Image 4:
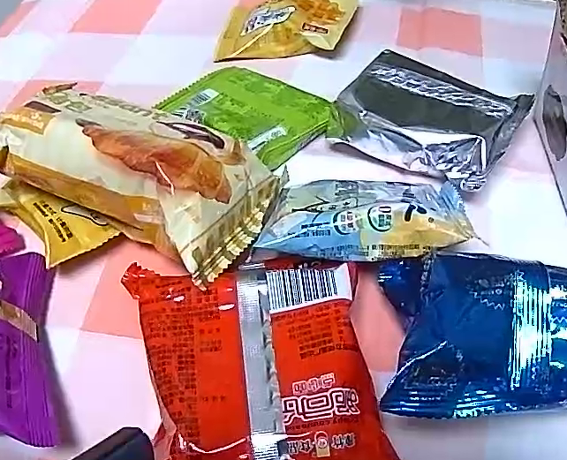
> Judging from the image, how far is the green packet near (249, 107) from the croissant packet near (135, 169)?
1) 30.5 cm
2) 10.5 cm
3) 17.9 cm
2)
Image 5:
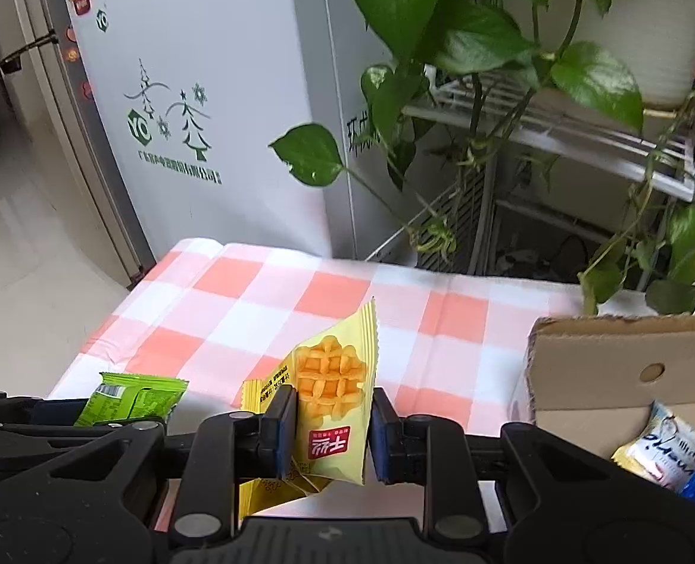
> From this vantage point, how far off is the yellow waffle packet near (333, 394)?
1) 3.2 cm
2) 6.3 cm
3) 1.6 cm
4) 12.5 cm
4)
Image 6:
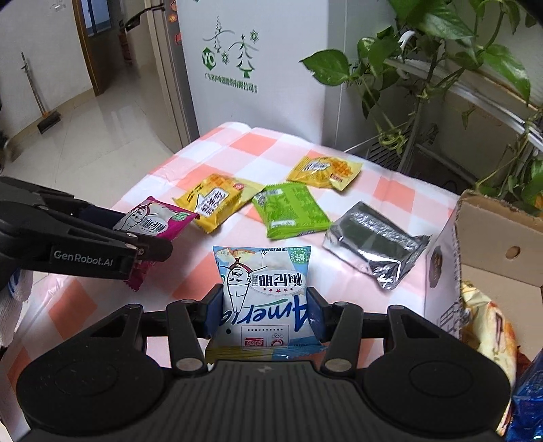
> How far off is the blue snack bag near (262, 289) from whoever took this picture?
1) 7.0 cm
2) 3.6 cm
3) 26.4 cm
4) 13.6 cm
4)
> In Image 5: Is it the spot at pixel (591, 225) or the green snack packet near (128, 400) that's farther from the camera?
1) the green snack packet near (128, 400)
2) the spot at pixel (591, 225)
2)
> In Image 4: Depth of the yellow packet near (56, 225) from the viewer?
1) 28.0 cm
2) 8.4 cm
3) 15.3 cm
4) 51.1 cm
1)
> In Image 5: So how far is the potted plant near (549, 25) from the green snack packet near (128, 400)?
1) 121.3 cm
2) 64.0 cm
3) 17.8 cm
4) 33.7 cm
4)
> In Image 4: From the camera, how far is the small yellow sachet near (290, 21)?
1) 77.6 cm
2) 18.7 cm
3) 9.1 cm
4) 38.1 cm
4)
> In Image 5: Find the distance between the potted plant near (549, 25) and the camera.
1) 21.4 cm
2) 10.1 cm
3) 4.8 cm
1)
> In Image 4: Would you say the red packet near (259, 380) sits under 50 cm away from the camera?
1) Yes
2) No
1)
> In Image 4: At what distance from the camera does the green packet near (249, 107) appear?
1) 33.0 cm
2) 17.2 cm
1)
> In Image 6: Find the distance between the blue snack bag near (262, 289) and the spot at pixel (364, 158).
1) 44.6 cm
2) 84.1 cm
1)
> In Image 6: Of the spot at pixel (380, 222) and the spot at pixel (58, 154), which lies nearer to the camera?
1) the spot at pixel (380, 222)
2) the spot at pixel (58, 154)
1)
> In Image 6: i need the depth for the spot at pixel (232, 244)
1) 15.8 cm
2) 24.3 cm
2)
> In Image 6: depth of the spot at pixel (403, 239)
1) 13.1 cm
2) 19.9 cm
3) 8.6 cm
2)
